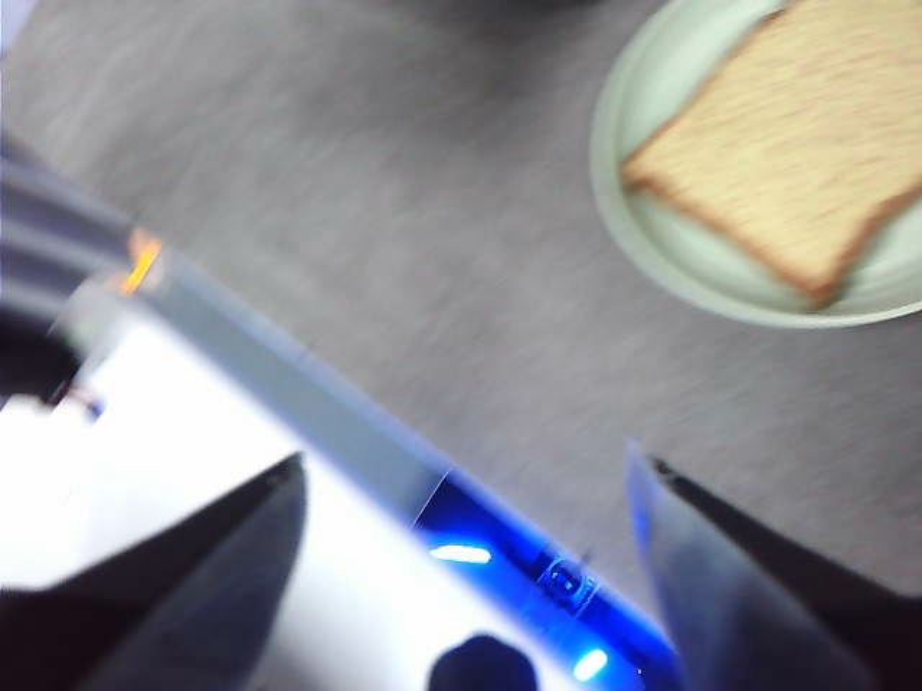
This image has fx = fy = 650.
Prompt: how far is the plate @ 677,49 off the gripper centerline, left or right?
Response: Right 11.0 cm.

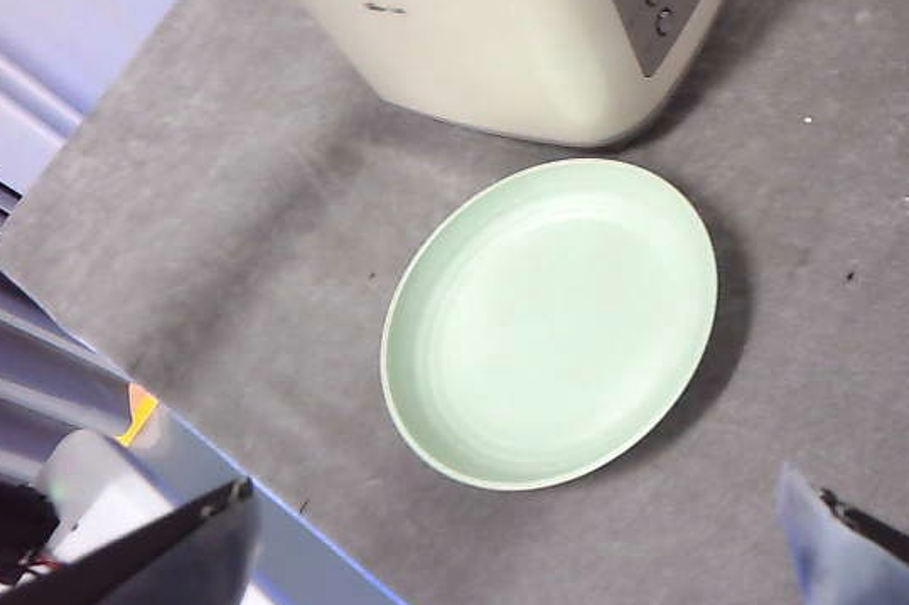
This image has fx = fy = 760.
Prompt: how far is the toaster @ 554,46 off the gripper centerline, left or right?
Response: Right 1.4 cm.

